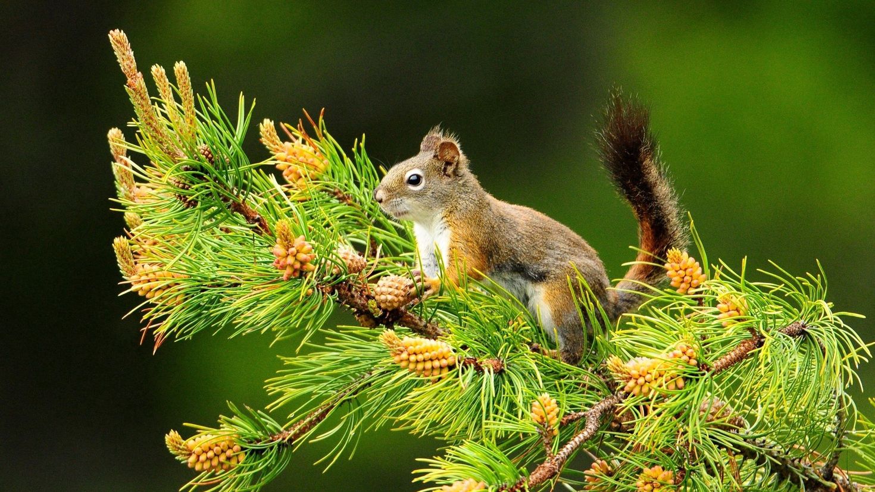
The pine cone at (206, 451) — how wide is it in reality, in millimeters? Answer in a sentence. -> From the image, the width of the pine cone at (206, 451) is estimated at 18 mm.
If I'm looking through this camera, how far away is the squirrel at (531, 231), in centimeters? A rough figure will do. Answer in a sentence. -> The range from the camera to the squirrel at (531, 231) is 85 cm.
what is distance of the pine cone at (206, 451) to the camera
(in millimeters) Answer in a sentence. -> In this image, the depth of the pine cone at (206, 451) is roughly 640 mm.
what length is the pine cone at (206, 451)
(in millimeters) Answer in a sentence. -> Physically, the pine cone at (206, 451) is about 37 mm in length.
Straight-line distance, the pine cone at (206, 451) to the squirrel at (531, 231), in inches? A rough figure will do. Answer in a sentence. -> The direct distance between the pine cone at (206, 451) and the squirrel at (531, 231) works out to 11 in.
